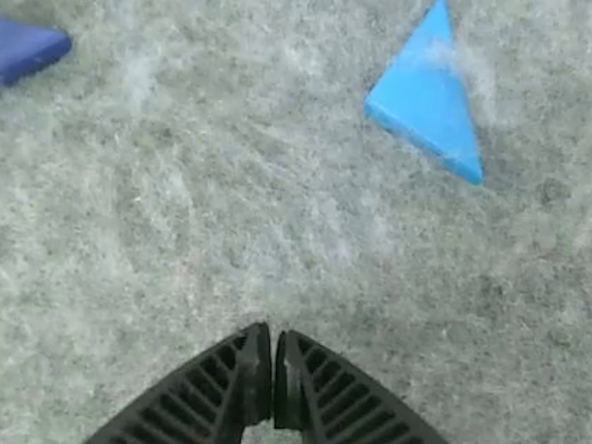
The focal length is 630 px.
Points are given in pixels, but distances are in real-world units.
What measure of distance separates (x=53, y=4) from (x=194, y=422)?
0.109 metres

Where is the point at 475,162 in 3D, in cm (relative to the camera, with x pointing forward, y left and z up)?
(15.8, -4.5, 1.5)

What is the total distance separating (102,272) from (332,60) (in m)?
0.078

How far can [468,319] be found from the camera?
0.157m

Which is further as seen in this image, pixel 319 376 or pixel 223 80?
pixel 223 80

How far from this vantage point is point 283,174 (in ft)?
0.515

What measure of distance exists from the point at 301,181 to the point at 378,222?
0.86 inches

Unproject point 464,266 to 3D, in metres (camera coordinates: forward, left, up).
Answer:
(0.159, -0.043, -0.011)

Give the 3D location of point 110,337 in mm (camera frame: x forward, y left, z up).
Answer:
(145, 42, -26)

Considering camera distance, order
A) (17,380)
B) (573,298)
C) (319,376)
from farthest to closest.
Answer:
1. (573,298)
2. (17,380)
3. (319,376)

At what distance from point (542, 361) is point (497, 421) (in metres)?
0.019

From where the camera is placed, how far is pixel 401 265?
15.7cm

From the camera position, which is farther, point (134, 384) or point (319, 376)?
point (134, 384)

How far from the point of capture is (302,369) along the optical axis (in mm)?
118

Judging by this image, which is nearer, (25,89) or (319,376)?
(319,376)

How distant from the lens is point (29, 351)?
5.57 inches

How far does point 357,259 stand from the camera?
0.156m

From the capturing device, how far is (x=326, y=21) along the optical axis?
0.166 meters

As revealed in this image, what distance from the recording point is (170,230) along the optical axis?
151mm

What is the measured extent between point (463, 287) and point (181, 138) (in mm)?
80

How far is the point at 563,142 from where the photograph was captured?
16.9 centimetres

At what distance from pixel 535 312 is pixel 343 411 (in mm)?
75

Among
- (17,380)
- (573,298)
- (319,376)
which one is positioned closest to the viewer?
(319,376)
